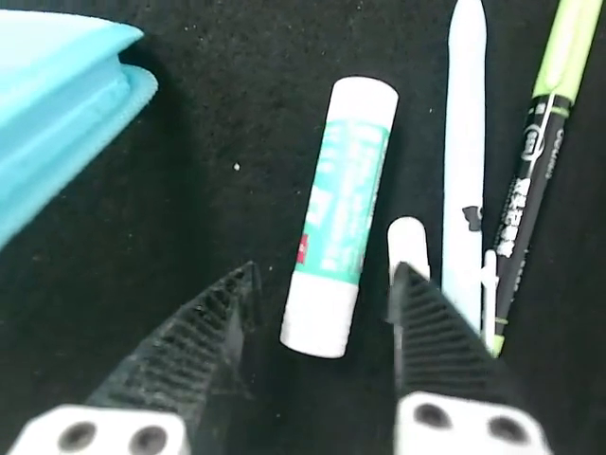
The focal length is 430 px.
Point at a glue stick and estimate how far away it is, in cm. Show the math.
Location: (340, 218)
Endpoints: (310, 355), (367, 76)
Size in pixels = √((367 - 310)² + (355 - 76)²) = 285 px
Real size ≈ 8.8 cm
Distance from the camera = focal length · real size / size in pixels = 430 · 8.8 / 285 = 13.3 cm
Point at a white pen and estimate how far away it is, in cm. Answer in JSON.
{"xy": [464, 161], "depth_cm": 13.6}
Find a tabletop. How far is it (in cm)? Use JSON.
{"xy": [238, 95], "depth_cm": 15.5}
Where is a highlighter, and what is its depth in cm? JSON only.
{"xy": [540, 181], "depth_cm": 13.4}
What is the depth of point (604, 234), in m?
0.14
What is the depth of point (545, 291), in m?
0.14
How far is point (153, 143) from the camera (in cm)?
15.7
